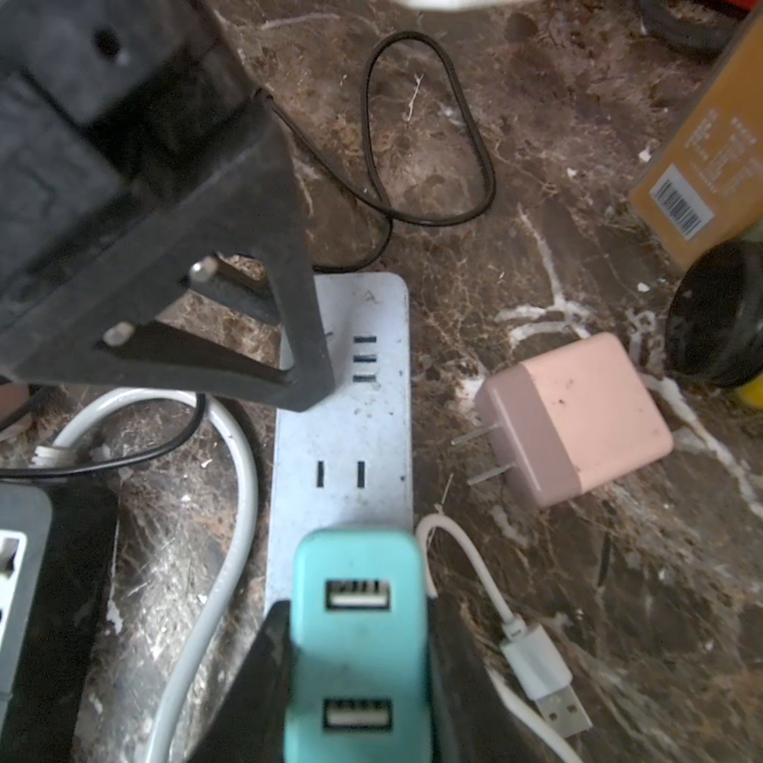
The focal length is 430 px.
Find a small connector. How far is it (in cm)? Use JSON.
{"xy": [543, 674], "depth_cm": 13.0}
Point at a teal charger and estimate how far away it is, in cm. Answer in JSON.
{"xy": [357, 706], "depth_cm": 7.7}
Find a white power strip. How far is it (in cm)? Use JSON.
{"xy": [340, 481], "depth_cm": 13.1}
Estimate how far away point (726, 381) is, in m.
0.134
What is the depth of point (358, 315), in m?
0.144
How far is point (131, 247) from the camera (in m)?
0.070
